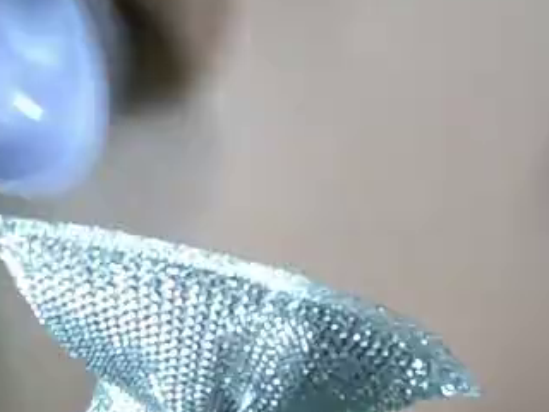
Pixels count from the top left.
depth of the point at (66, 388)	478 millimeters
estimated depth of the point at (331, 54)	293 millimeters
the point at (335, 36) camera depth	289 millimeters
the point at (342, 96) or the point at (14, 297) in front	The point at (342, 96)
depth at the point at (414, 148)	300 millimeters
